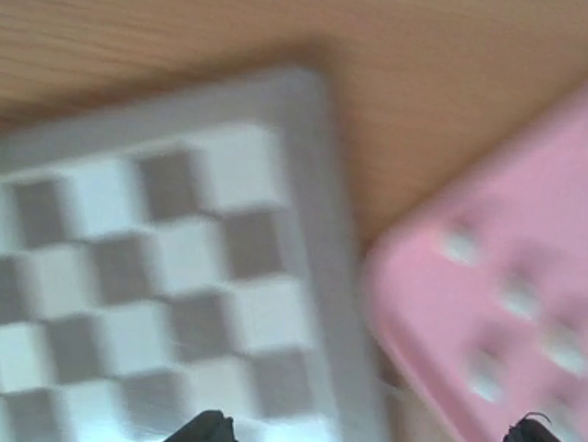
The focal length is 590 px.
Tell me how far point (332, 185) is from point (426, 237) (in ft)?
0.159

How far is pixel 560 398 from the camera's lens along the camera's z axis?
0.808ft

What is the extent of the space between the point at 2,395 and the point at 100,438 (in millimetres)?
49

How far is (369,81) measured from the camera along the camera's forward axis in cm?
25.5

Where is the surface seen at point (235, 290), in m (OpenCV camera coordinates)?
(-0.024, 0.030, 0.251)

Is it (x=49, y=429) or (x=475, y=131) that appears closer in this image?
(x=475, y=131)

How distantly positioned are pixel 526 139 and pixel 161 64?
0.545 feet

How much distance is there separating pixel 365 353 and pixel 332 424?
3.5 cm

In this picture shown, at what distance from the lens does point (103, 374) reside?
26.5 cm

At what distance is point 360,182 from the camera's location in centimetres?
25.9

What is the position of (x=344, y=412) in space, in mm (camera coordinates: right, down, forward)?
(22, 82, 246)

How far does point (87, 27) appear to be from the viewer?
282 millimetres

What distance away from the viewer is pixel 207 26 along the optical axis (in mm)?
270

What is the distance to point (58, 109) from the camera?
28.7 centimetres

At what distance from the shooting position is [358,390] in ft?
0.800

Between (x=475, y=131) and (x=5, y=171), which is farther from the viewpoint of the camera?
(x=5, y=171)

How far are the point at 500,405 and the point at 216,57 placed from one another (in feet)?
0.666

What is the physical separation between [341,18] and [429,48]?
0.040 meters

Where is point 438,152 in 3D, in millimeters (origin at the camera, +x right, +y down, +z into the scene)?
(63, -30, 250)

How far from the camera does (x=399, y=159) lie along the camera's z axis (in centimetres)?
25.4
